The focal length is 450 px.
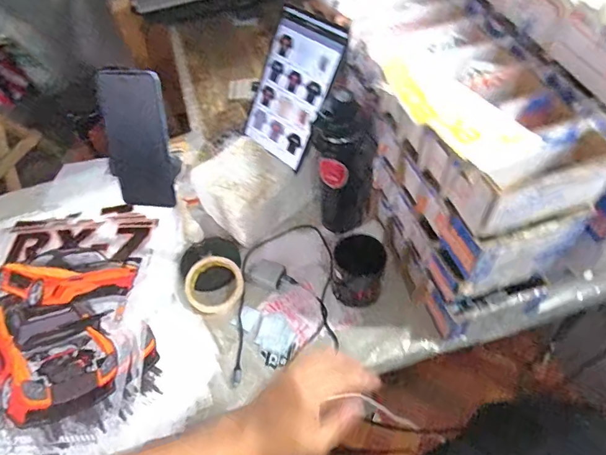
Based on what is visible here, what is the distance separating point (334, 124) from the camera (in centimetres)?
66.7

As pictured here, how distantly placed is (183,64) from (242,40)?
25.7cm

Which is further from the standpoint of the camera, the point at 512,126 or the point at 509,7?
the point at 509,7

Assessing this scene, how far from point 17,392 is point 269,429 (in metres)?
0.506

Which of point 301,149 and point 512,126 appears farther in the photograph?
point 301,149

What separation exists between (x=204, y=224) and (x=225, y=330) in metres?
0.259

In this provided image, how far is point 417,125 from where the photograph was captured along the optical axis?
0.545 m

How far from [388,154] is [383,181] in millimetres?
77

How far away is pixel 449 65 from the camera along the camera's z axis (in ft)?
2.001

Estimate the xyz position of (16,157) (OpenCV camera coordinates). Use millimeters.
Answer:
(-1460, -355, 2291)

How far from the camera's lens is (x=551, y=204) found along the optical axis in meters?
0.500

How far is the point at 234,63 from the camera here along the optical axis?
1.476m

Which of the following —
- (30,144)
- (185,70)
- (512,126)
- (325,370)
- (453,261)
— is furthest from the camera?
(30,144)

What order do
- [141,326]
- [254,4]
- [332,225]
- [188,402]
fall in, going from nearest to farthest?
[188,402], [141,326], [332,225], [254,4]

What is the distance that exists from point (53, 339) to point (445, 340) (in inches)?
25.37

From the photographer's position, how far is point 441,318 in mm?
691

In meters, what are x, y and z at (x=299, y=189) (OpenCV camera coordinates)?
(-0.007, -0.075, 0.882)

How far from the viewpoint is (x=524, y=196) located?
1.550ft

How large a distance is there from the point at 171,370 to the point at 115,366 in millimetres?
90

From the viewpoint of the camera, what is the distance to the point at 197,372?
708mm

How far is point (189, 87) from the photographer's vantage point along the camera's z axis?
4.138ft

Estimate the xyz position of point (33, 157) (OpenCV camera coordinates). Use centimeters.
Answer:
(-148.6, -38.8, 248.2)

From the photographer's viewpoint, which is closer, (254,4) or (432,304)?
(432,304)
